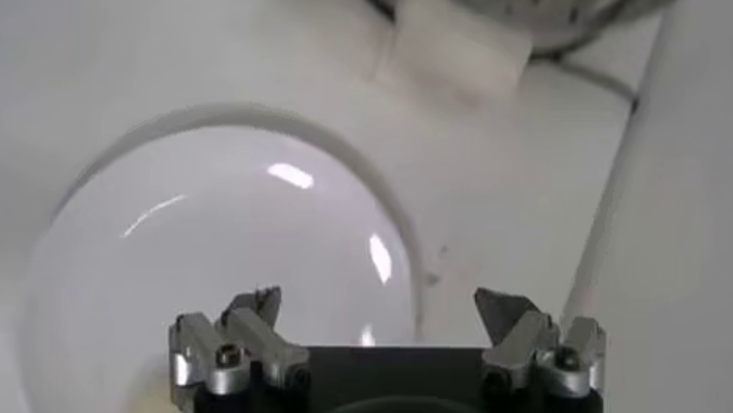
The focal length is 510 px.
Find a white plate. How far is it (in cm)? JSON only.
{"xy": [227, 211], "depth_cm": 43.8}
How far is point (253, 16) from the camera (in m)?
0.459
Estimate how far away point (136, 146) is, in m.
0.426
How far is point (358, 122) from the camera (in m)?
0.480
